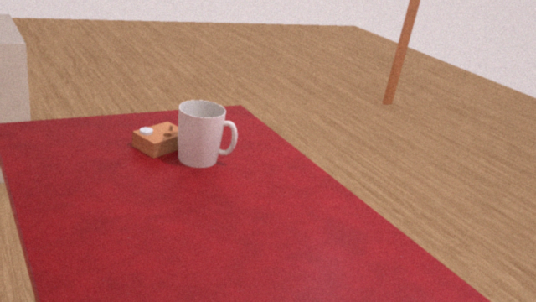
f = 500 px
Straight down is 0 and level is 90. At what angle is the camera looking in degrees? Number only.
64

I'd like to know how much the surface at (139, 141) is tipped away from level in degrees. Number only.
89

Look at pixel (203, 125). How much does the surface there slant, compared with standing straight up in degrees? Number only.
1

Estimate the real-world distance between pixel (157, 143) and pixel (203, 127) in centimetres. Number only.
10.7

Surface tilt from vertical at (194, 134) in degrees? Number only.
3

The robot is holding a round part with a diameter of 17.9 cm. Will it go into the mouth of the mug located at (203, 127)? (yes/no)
No

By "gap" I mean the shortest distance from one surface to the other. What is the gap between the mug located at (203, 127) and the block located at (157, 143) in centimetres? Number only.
1.0

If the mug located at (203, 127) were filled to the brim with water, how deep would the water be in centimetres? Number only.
9.8

